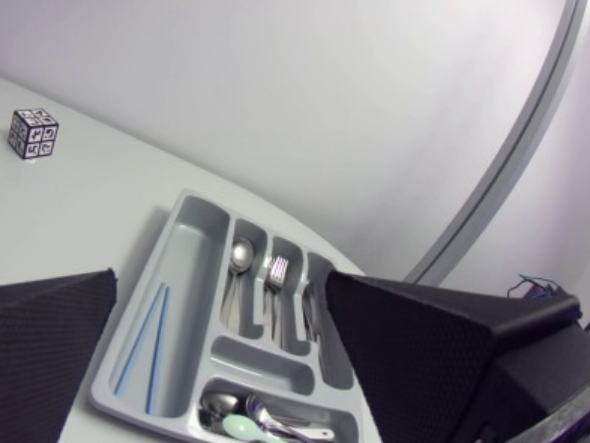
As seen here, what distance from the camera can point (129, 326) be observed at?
275mm

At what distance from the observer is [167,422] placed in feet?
0.762

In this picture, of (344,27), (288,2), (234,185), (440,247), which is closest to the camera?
(288,2)

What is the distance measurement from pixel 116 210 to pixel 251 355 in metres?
0.289

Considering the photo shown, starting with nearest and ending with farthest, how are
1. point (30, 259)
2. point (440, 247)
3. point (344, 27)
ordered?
1. point (30, 259)
2. point (344, 27)
3. point (440, 247)

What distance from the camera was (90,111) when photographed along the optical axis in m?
0.640

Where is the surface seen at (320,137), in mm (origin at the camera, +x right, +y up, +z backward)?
(61, 189, -762)

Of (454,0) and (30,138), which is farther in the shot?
(454,0)

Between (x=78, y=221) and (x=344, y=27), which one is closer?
(x=78, y=221)

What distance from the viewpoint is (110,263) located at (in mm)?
370

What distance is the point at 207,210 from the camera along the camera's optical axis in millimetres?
515

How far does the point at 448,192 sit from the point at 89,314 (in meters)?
0.960

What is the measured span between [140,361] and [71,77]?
646mm

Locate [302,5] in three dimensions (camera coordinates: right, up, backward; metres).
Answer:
(0.035, 0.438, -0.601)

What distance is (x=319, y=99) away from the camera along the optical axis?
2.348 ft

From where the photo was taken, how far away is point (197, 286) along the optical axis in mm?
435

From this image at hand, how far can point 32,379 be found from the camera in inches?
1.89

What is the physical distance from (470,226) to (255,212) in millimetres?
457

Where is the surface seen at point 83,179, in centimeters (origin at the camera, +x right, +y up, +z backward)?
(-32.9, 6.2, -45.8)

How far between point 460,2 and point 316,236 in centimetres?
67.2

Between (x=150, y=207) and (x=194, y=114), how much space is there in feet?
0.912

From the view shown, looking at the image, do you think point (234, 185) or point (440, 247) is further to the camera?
point (234, 185)

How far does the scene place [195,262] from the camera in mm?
470
